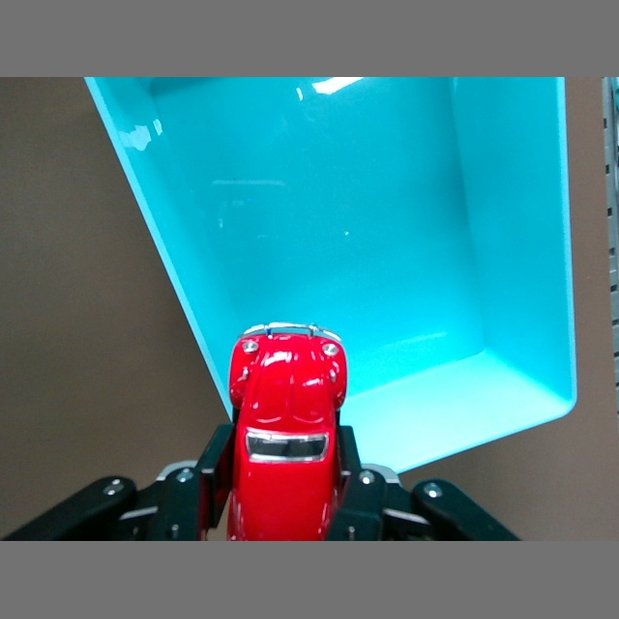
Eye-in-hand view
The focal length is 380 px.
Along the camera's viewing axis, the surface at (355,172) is 12.0 in out.
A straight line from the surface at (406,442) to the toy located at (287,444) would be 8.1 in long.
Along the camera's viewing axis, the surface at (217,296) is 11.3 in out.
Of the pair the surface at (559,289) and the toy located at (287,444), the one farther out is the surface at (559,289).
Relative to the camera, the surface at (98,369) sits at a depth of 12.6 in.
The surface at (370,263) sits 13.0 in from the camera.
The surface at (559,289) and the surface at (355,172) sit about 6.9 in from each other.
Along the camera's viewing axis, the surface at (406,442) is 11.9 in out.
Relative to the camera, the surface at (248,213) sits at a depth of 11.8 in.
